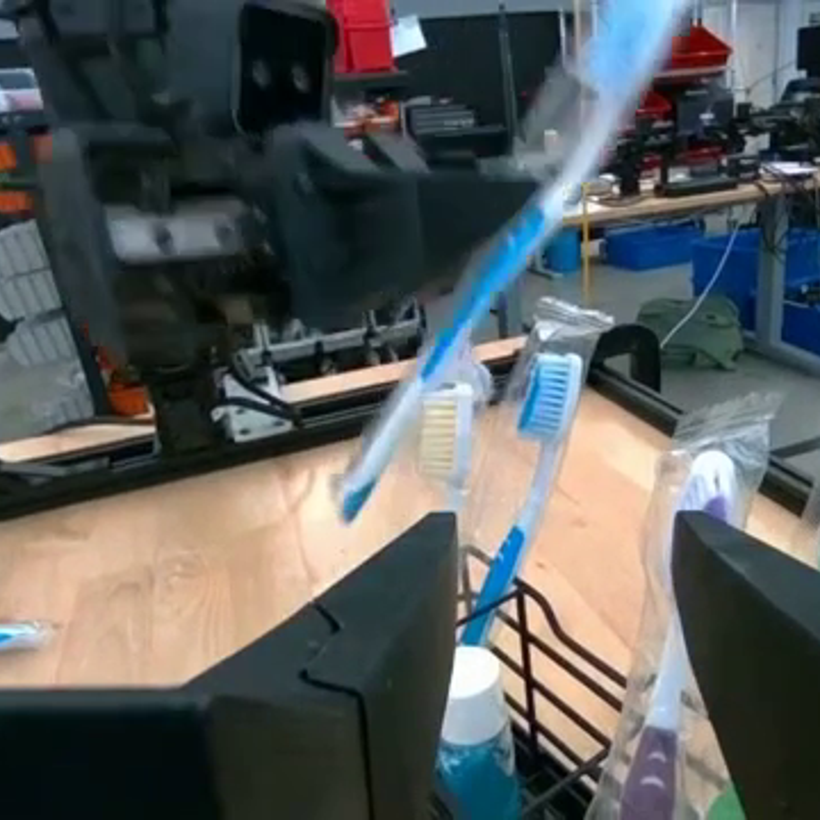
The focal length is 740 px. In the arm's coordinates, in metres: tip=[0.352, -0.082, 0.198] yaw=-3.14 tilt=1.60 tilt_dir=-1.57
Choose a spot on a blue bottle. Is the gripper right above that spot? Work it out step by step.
Blue bottle: at (477, 748)
Where the gripper would land: below the image
Offset right in the image ~ -0.029 m
Offset up in the image ~ 0.083 m
Image right, in the arm's axes = (cos(yaw), sin(yaw)) = (cos(-3.14), sin(-3.14)) = (-1.000, -0.002)
Image up, in the arm's axes = (-sin(yaw), cos(yaw)) = (0.002, -1.000)
Move = offset right * image right + offset up * image up = -0.029 * (-1.000, -0.002) + 0.083 * (0.002, -1.000) = (0.029, -0.083) m
Target = tip + move = (0.352, -0.082) + (0.029, -0.083) = (0.381, -0.165) m
Length of the move = sqrt(0.029**2 + (-0.083)**2) = 0.088 m
Lined up (within 0.02 m)? 0.088 >= 0.02, so no
